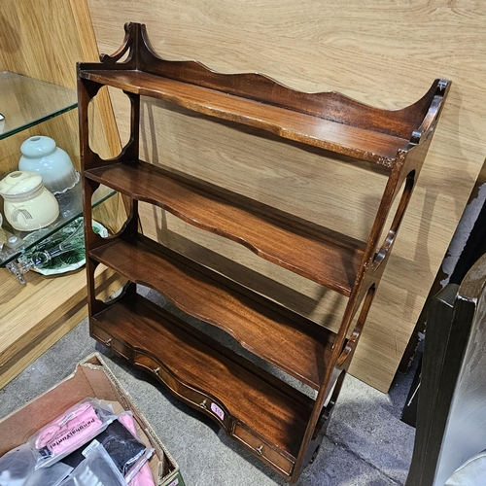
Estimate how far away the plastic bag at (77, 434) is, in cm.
101.9
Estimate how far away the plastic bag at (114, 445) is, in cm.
100.4
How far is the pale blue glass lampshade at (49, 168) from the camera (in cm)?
134.1
